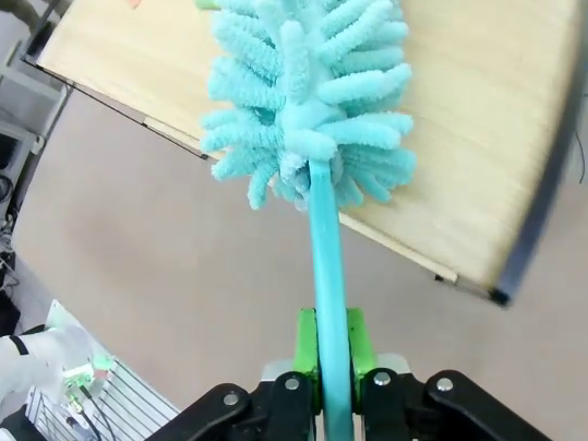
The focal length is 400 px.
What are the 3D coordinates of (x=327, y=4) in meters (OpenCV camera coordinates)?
(0.014, -0.097, 0.157)

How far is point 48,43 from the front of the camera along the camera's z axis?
0.958 ft

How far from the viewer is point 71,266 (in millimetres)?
672

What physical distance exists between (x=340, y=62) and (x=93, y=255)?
0.65 metres

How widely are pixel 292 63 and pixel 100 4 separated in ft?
0.82

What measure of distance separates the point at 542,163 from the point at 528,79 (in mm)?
48

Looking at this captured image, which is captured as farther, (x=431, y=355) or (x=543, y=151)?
(x=431, y=355)

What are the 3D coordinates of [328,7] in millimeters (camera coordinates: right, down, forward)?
(15, -96, 158)

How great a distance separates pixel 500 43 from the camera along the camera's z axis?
18.1 cm

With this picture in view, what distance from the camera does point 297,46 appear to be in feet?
0.46

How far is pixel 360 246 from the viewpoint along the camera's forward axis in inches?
20.81

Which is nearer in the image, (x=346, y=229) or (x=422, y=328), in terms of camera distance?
(x=422, y=328)

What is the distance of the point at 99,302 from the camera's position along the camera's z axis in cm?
64.2

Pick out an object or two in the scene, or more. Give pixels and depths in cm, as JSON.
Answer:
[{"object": "shelf", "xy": [489, 122], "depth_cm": 17.9}, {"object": "duster", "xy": [309, 78], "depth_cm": 14.7}]

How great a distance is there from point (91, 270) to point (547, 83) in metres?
0.72

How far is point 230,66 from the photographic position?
0.504 feet

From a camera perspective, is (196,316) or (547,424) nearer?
(547,424)

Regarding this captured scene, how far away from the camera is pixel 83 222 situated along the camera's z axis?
0.68 m
